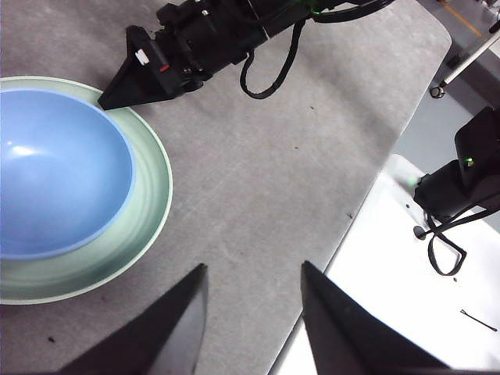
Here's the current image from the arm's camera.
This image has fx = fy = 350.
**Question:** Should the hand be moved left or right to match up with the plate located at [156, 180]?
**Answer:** left

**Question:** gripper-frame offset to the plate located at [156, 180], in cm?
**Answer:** 9.4 left, then 3.9 down, then 20.9 forward

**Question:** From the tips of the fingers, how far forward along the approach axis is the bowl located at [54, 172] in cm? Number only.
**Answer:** 19.1

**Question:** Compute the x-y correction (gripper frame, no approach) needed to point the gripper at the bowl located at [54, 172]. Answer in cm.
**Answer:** 17.7 left, then 2.5 down

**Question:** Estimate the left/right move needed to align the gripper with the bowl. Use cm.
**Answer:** 17.7 left

